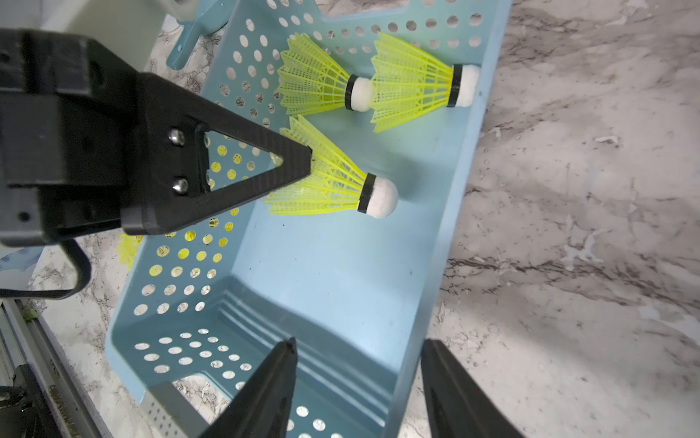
Q: What's the distance from my viewpoint to the surface at [567, 32]? Answer in a sentence.
A: The estimated depth of the surface at [567, 32] from the camera is 173 millimeters.
Q: need distance the storage box at [333, 288] to the surface at [452, 254]
Answer in a sentence.
A: The storage box at [333, 288] and the surface at [452, 254] are 96 millimeters apart.
Q: Is it the case that the storage box at [333, 288] is closer to the camera than the surface at [284, 407]?
A: No
Q: Given 70 millimeters, is the held shuttlecock at [341, 186] nearer the camera than that?
A: No
Q: Need depth of the surface at [490, 376] from the camera. Answer in a sentence.
A: The camera is separated from the surface at [490, 376] by 150 millimeters.
Q: I'd like the distance from the camera to the surface at [569, 98]. Answer in a sentence.
A: The surface at [569, 98] has a depth from the camera of 164 millimeters.
Q: If I'm looking through this camera, how far away is the surface at [356, 116]? Answer in a sentence.
A: The surface at [356, 116] lies at roughly 227 millimeters from the camera.
Q: Given the surface at [282, 289] and the surface at [452, 254], return the one closer to the camera. Answer in a sentence.
A: Comparing how far the surface at [282, 289] and the surface at [452, 254] are from the camera, the nearer is the surface at [452, 254].
